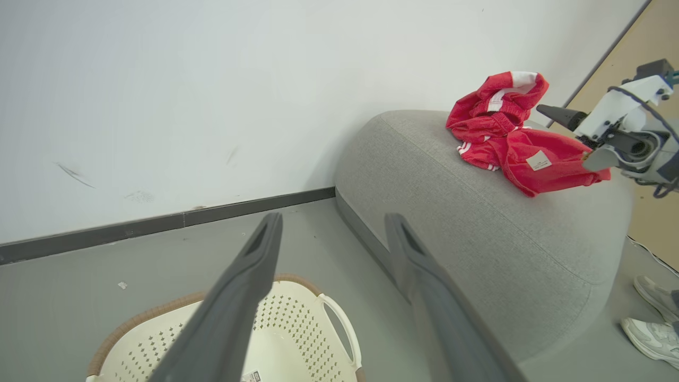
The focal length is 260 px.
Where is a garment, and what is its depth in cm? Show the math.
Position in the image: (536, 155)
Opposite edges: (481, 86), (554, 190)
Apparent size = sqrt((554 - 481)**2 + (190 - 86)**2) = 127 px
Real size ~ 20.4 cm
Distance from the camera = focal length * real size / apparent size = 260 * 20.4 / 127 = 41.8 cm
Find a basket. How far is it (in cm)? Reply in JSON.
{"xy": [295, 348], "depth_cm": 43.9}
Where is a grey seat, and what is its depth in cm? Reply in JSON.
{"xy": [527, 251], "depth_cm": 37.6}
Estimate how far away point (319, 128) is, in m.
0.607
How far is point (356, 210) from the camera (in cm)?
63.3
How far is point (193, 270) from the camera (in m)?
0.513
